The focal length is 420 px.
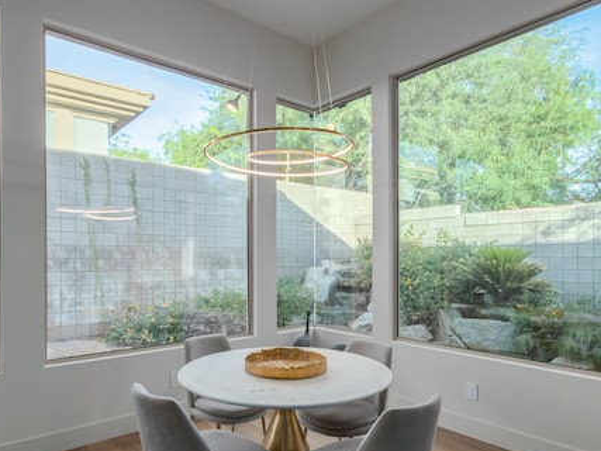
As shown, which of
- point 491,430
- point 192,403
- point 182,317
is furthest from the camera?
point 182,317

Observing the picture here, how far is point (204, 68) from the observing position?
3.66 m

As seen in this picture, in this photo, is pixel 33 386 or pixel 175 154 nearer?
pixel 33 386

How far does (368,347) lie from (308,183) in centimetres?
222

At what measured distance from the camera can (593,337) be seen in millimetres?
2645

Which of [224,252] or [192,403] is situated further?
[224,252]

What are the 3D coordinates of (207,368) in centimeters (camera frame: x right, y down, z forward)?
(-49, 75, 212)

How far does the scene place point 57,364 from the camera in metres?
2.69

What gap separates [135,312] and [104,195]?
0.93 metres

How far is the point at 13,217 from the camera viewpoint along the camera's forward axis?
2581 millimetres

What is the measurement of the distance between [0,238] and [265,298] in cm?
215

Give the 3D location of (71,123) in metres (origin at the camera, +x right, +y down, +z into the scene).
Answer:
(-1.65, -0.73, 2.96)

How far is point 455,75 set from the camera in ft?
11.3

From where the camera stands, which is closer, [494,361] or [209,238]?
[494,361]

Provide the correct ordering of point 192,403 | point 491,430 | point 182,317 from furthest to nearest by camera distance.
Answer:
point 182,317 > point 491,430 > point 192,403

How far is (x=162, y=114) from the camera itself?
11.4 ft

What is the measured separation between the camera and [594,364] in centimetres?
262

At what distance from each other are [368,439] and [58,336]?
2.33m

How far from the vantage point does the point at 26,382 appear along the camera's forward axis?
2.53m

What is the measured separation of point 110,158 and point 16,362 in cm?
156

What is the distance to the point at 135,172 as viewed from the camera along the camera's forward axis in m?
3.26

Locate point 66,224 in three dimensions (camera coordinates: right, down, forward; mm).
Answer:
(-1665, -2, 2881)

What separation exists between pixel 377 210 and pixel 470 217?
82 cm
